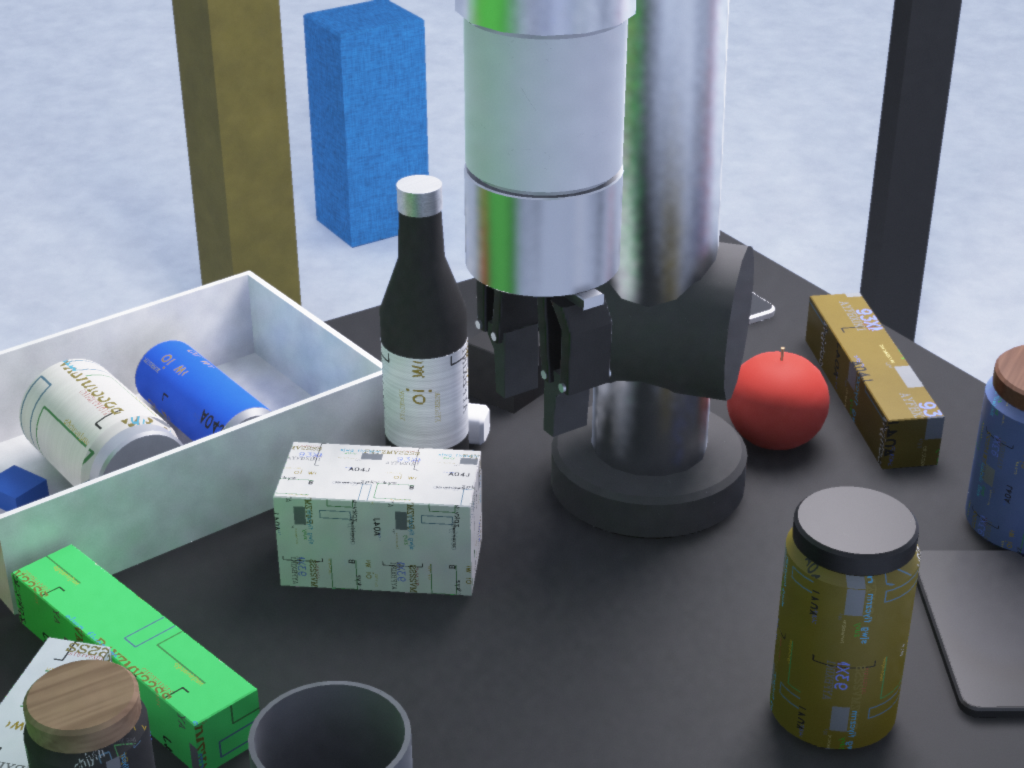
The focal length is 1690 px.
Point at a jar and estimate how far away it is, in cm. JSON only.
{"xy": [87, 718], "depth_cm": 80.5}
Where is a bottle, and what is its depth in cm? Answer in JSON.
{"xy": [423, 330], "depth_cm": 113.5}
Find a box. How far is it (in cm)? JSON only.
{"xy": [379, 518], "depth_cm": 108.2}
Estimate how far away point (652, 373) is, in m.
1.114
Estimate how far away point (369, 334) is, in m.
1.412
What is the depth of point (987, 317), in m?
2.873
